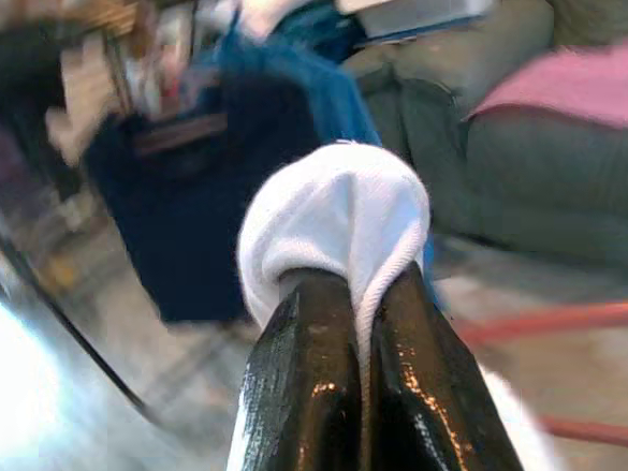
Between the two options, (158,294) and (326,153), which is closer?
(326,153)

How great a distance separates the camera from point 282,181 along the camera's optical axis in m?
0.088

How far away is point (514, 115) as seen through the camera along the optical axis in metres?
0.890

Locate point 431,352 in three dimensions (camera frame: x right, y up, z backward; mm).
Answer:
(17, -17, -62)

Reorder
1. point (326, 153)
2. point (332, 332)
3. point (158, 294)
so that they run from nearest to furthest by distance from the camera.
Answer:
point (332, 332)
point (326, 153)
point (158, 294)

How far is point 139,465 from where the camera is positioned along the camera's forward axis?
92.9 cm

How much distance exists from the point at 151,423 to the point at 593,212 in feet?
3.532

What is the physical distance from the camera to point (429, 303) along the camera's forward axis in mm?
72

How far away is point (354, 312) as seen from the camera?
0.073m

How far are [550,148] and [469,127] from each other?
0.171 m

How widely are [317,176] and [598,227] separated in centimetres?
101.7

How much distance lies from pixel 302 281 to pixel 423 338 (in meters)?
0.025

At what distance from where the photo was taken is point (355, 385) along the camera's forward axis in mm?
61

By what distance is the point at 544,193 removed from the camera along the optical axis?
931mm

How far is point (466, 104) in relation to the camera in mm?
959

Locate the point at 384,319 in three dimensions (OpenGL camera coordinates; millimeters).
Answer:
(11, -13, -69)

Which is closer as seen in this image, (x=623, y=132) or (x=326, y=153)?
(x=326, y=153)

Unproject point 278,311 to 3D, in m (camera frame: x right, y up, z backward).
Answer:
(-0.006, -0.013, -0.077)

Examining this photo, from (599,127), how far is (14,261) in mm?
1213

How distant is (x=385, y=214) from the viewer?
0.080 metres

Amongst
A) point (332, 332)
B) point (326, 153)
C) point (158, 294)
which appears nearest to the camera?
point (332, 332)

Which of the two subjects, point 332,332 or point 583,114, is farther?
point 583,114

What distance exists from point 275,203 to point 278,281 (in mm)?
16
